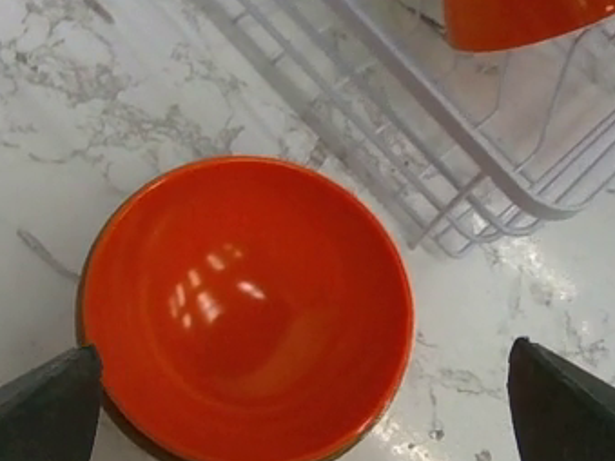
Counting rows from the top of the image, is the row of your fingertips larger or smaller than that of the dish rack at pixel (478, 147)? larger
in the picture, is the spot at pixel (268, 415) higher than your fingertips no
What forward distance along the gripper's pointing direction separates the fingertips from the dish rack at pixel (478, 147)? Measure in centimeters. 11.1 cm
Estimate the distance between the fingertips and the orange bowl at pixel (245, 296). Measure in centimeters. 13.0 cm
